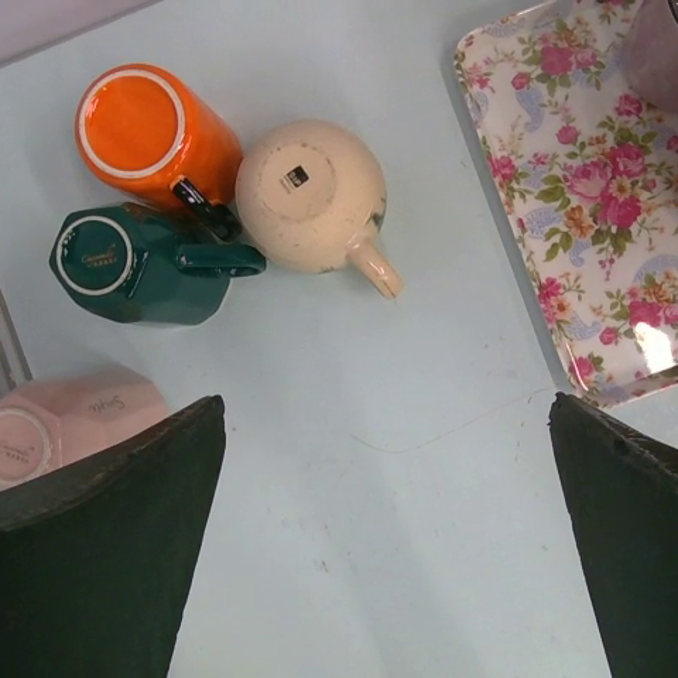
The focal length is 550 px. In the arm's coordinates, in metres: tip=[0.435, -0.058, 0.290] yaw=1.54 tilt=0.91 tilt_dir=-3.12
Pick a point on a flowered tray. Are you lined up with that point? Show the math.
Flowered tray: at (651, 302)
Spot straight below the gripper: (419, 377)
Error right in the picture ≈ 0.174 m
Error up in the picture ≈ 0.053 m
Picture right, in the arm's axes = (cos(yaw), sin(yaw)) = (cos(1.54), sin(1.54)) = (0.031, 1.000)
Picture up, in the arm's axes = (-sin(yaw), cos(yaw)) = (-1.000, 0.031)
Move = error right * picture right + error up * picture up = 0.174 * (0.031, 1.000) + 0.053 * (-1.000, 0.031) = (-0.048, 0.176) m
New position = tip + move = (0.435, -0.058) + (-0.048, 0.176) = (0.387, 0.118) m
Length of the move = sqrt((-0.048)^2 + 0.176^2) = 0.182 m
Lined up (within 0.02 m)? 0.182 >= 0.02, so no
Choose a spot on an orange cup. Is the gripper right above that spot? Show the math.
Orange cup: at (146, 134)
Spot straight below the gripper: (419, 377)
Error right in the picture ≈ -0.168 m
Error up in the picture ≈ 0.158 m
Picture right, in the arm's axes = (cos(yaw), sin(yaw)) = (cos(1.54), sin(1.54)) = (0.031, 1.000)
Picture up, in the arm's axes = (-sin(yaw), cos(yaw)) = (-1.000, 0.031)
Move = error right * picture right + error up * picture up = -0.168 * (0.031, 1.000) + 0.158 * (-1.000, 0.031) = (-0.163, -0.163) m
New position = tip + move = (0.435, -0.058) + (-0.163, -0.163) = (0.272, -0.221) m
Length of the move = sqrt((-0.163)^2 + (-0.163)^2) = 0.231 m
Lined up (within 0.02 m)? 0.231 >= 0.02, so no
